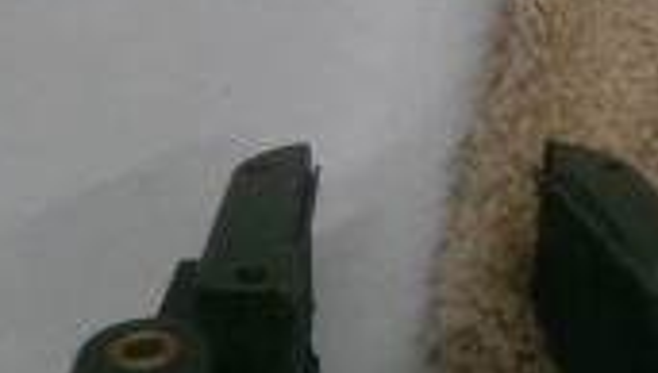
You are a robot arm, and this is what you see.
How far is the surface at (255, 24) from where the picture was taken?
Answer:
14.0 centimeters.
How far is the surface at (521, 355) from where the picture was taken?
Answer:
10.0 centimeters.
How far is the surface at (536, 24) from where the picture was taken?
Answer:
11.5 centimeters.
